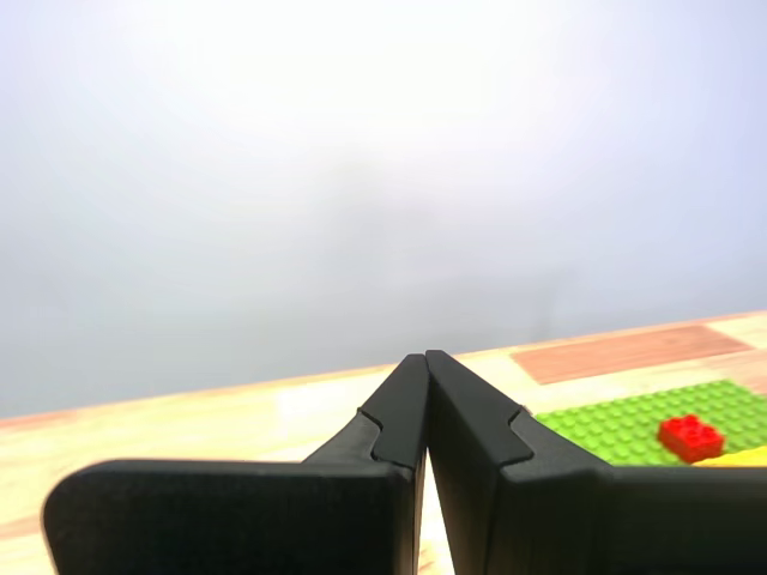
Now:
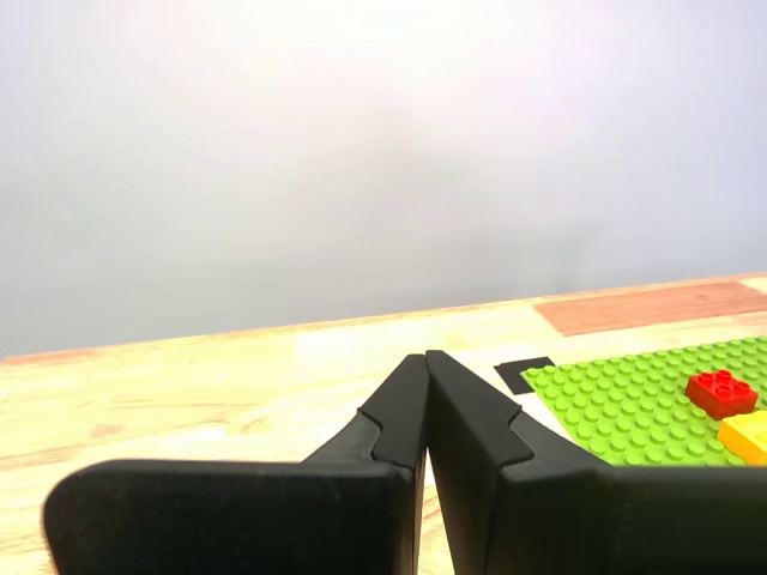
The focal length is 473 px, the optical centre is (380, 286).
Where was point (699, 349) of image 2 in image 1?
[669, 393]
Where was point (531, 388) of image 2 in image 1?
hidden
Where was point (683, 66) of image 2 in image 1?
[639, 124]
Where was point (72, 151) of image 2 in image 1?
[54, 211]
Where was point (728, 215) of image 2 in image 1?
[692, 259]
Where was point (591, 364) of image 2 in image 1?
[567, 412]
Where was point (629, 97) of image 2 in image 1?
[592, 152]
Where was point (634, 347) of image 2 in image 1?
[608, 394]
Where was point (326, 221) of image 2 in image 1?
[307, 274]
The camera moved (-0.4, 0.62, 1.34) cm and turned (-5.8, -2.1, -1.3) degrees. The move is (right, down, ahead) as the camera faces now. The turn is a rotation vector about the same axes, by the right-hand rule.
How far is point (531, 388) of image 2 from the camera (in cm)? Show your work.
Match in image 1: hidden, so can't triangulate
Estimated depth ≈ 39.4 cm
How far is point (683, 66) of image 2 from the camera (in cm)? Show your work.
Match in image 1: (639, 124)
Lens distortion: small
Corrected for the turn = (639, 124) rotated by (5.8, 2.1, 1.3) degrees = (678, 71)
Disparity in x = 678 − 683 = -5 px, too small to triangulate
Estimated depth ≈ 98.8 cm
